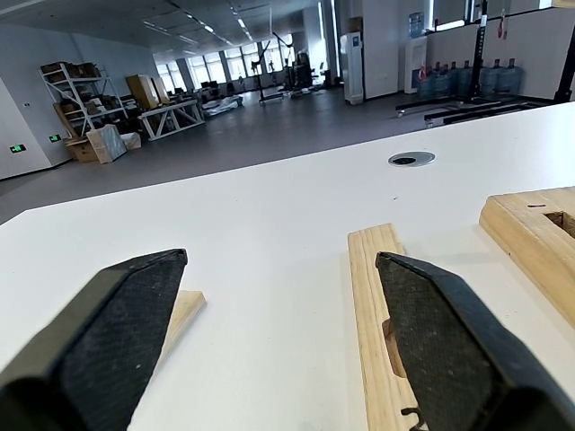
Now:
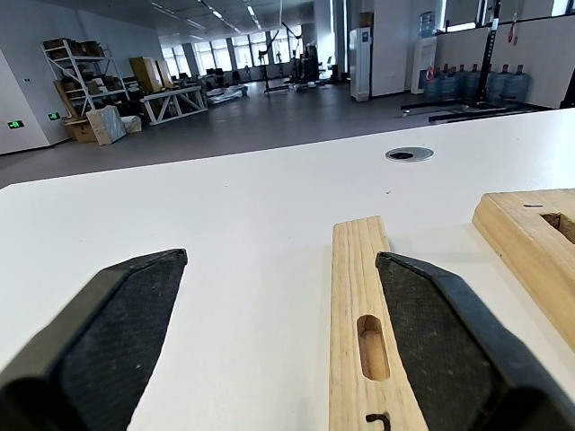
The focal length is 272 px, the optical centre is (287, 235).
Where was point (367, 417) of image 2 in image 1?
[402, 411]
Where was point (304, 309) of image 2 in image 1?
[327, 316]
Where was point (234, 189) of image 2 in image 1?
[245, 202]
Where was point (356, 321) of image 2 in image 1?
[381, 325]
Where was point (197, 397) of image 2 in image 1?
[238, 404]
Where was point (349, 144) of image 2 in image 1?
[352, 151]
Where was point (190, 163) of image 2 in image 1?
[198, 180]
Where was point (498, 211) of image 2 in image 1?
[503, 213]
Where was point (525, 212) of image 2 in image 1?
[529, 212]
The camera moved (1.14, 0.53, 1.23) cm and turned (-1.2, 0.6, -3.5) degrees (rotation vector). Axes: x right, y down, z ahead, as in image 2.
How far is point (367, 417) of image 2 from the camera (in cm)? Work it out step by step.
Match in image 1: (402, 411)
Lens distortion: small
Without the rotation = (402, 411) rotated by (1.2, -0.6, 3.5) degrees = (387, 409)
Disparity in x = 387 - 367 = 20 px
Pixels from centre = 387 - 287 = 100 px
Depth = (focal length * move right - pixels from centre * move ahead) / disparity = (272 * 1.14 - 100 * 1.23) / 20 = (310.08 - 123) / 20 = 187.08 / 20 = 9.4 cm
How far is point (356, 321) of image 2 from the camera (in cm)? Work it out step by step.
Match in image 1: (381, 325)
Lens distortion: small
Without the rotation = (381, 325) rotated by (1.2, -0.6, 3.5) degrees = (372, 324)
Disparity in x = 372 - 356 = 16 px
Pixels from centre = 372 - 287 = 85 px
Depth = (focal length * move right - pixels from centre * move ahead) / disparity = (272 * 1.14 - 85 * 1.23) / 16 = (310.08 - 104.55) / 16 = 205.53 / 16 = 12.8 cm
